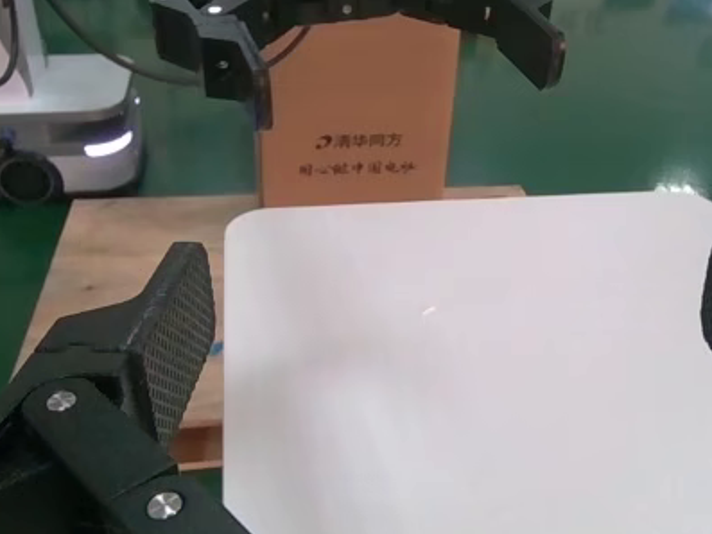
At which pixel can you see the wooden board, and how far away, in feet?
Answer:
x=119, y=266, 6 feet
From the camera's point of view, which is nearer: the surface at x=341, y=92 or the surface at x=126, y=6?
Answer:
The surface at x=341, y=92
